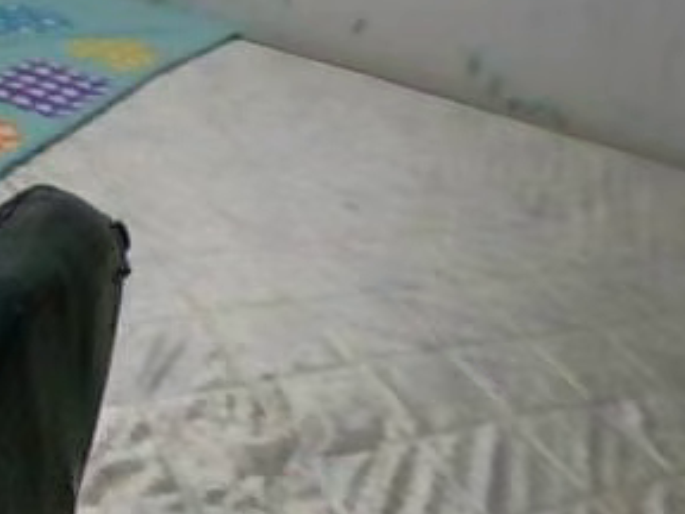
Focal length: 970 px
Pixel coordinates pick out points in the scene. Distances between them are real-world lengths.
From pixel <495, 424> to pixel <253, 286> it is 24.4 cm.
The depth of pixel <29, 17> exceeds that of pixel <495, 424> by 52.1 cm.
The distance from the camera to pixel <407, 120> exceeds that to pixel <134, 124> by 18.7 cm.
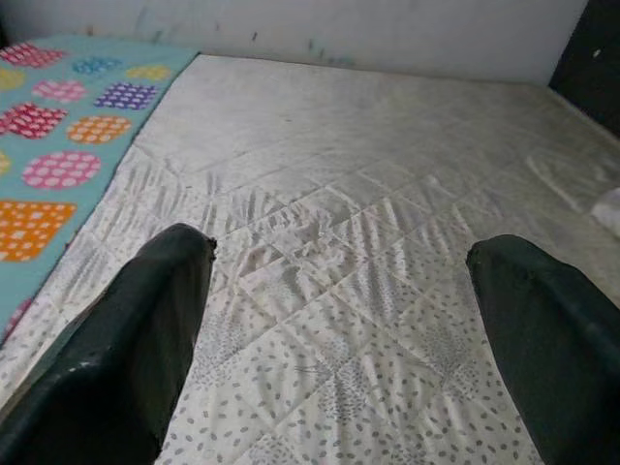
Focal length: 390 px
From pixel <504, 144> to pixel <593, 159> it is 21.4 cm.
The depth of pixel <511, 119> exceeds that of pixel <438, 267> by 47.5 cm.
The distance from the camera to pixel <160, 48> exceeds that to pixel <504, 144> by 21.9 cm.
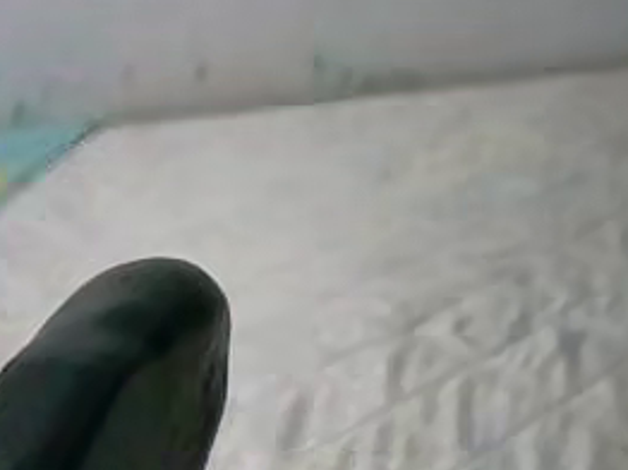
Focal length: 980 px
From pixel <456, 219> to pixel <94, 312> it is 93.3 cm.
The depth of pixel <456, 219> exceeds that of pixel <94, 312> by 91.7 cm.
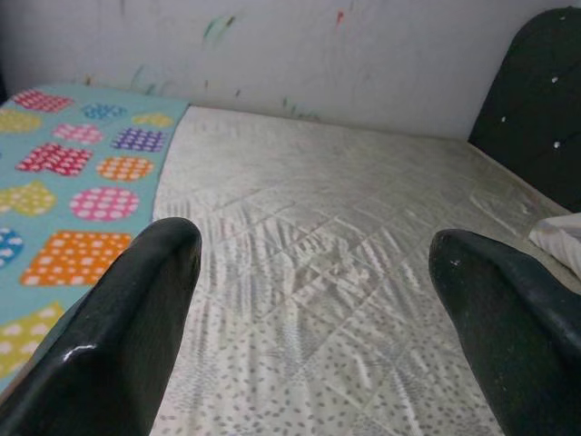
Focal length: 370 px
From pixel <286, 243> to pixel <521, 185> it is 96.9 cm.
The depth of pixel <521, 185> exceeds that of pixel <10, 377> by 85.4 cm.
